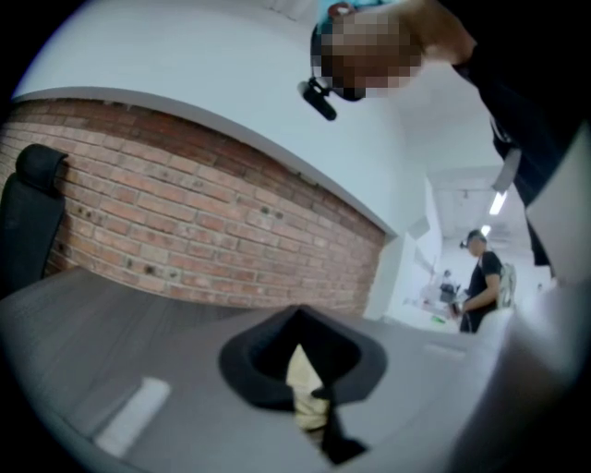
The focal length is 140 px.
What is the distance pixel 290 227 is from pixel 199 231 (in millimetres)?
385

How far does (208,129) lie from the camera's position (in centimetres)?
41.3

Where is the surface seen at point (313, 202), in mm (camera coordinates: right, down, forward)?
(81, -172, 708)

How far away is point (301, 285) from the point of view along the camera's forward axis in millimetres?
706

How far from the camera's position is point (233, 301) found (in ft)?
1.720

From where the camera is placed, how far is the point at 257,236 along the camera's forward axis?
0.567m

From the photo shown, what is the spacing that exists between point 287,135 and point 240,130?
0.173 meters

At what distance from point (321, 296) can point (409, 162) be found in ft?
4.958

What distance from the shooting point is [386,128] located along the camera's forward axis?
2.980ft

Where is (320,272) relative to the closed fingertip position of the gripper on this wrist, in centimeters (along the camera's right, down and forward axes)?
(12.2, 15.3, 66.0)

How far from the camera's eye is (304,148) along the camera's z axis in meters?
0.500

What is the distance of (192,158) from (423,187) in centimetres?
159.4

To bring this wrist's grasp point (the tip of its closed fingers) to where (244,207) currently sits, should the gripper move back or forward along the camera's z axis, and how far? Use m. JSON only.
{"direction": "forward", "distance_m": 0.419}

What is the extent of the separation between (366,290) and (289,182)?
1.050 m

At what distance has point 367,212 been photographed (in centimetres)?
81.8

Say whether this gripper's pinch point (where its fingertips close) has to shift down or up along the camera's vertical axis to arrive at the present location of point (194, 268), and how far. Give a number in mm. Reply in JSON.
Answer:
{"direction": "down", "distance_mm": 68}

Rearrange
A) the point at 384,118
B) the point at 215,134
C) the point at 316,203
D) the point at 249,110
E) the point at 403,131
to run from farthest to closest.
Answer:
the point at 403,131 → the point at 384,118 → the point at 316,203 → the point at 215,134 → the point at 249,110

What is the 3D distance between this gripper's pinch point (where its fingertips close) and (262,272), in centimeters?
51.8

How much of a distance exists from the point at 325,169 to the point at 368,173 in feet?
1.217

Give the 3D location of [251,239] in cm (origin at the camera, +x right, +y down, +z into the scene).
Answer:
(-19.1, 1.6, 55.6)

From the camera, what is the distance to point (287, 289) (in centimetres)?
66.2

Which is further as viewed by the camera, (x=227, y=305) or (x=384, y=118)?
(x=384, y=118)

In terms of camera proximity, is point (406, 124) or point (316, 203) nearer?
point (316, 203)

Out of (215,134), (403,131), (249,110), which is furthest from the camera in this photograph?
(403,131)

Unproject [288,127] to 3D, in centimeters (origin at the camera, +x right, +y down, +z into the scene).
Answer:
(-3.7, -41.8, 45.7)

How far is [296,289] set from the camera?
69.1 cm

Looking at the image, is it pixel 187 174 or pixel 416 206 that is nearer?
pixel 187 174
